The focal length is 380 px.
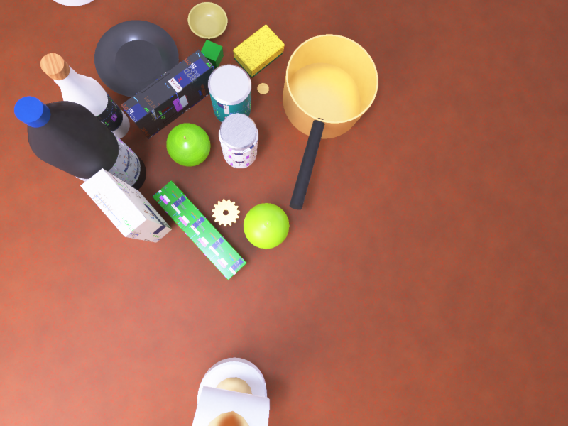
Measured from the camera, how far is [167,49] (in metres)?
0.746

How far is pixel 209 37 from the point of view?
744mm

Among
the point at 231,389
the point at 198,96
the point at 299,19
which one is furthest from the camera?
the point at 299,19

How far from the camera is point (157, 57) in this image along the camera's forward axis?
0.749 m

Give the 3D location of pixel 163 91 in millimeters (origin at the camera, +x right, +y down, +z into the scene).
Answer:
(-210, -213, 657)

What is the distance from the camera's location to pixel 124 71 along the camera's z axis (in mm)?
740

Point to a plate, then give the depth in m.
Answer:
[134, 56], 0.745 m

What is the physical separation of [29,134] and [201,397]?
409mm

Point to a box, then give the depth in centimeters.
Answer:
(126,207), 53.3 centimeters

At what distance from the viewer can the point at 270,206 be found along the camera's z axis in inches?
26.48

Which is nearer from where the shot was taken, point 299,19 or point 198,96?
point 198,96

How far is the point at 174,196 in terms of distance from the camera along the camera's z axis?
684 millimetres

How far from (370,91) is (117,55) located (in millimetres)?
502

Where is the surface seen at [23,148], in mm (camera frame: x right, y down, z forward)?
(-490, -122, 708)

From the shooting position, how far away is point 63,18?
2.445 feet

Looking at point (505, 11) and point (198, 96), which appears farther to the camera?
point (505, 11)

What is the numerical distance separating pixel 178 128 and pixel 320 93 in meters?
0.297

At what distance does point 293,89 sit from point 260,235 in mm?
317

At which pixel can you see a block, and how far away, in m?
(213,53), 0.731 m

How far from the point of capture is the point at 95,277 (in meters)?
0.692
